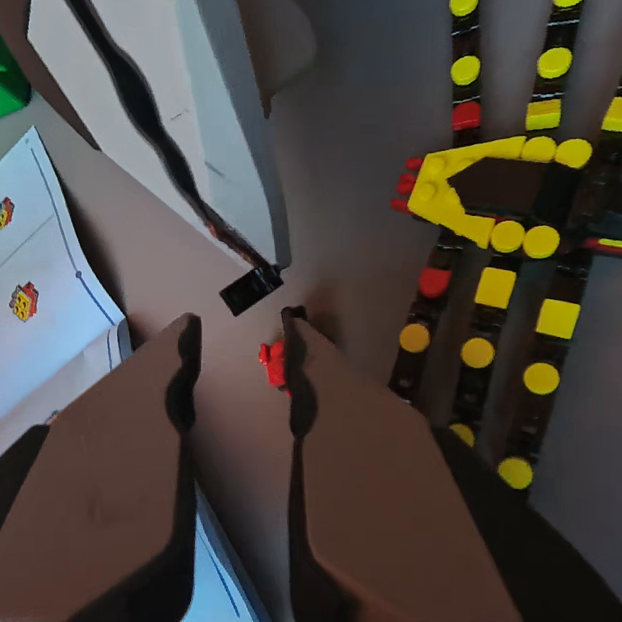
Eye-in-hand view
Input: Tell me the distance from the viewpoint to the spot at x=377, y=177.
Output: Approx. 19.0 centimetres.
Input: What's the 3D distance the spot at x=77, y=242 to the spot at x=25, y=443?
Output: Approx. 15.9 centimetres.
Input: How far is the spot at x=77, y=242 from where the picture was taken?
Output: Approx. 22.3 centimetres.
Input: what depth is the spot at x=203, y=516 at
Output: Approx. 16.4 centimetres.
